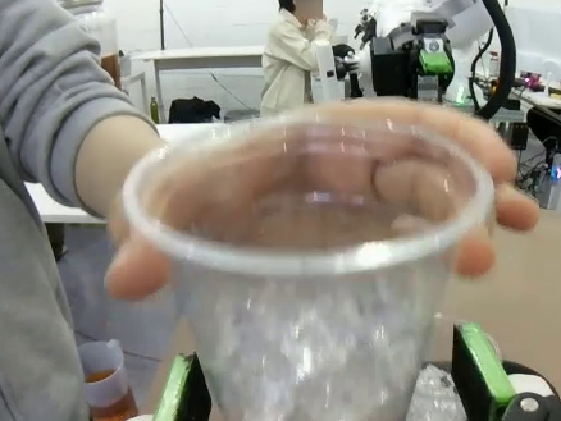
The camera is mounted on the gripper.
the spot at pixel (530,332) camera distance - 19 in
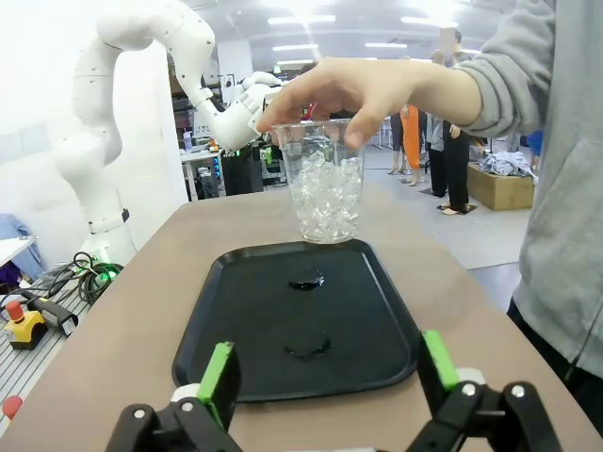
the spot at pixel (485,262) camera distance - 89 in
